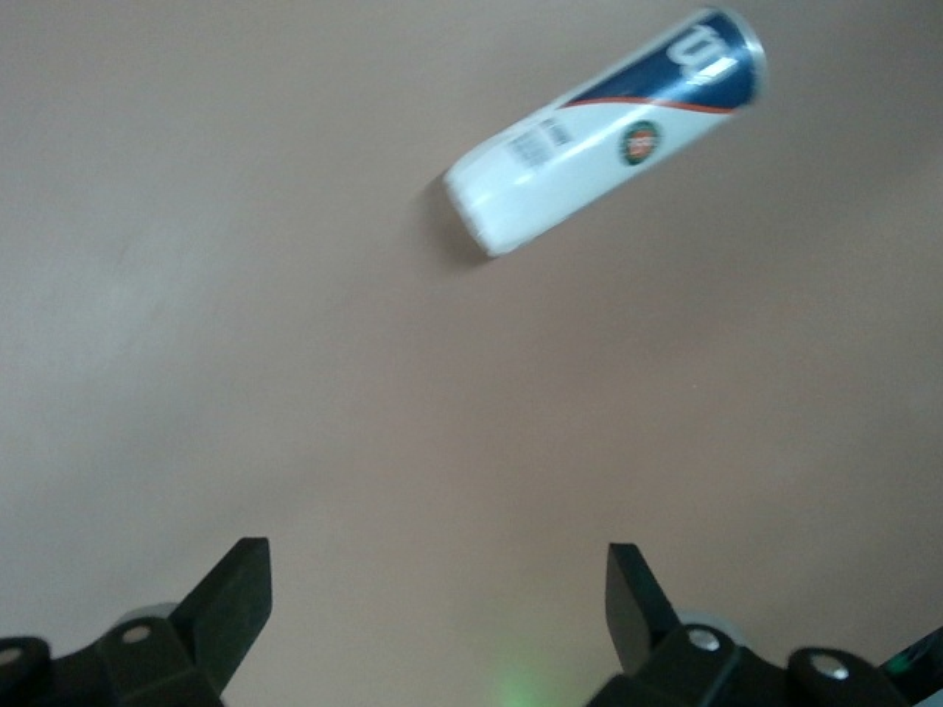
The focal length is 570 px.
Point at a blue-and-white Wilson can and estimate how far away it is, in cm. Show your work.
Position in the image: (679, 87)
Endpoints: (583, 85), (637, 174)
Span in pixels = sqrt((637 - 583)**2 + (174 - 85)**2) = 104 px
Physical span ~ 6.8 cm
Distance from the camera = focal length * physical span / span in pixels = 570 * 6.8 / 104 = 37.3 cm
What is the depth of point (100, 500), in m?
0.456
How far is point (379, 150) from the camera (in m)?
0.413
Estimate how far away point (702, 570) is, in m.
0.601
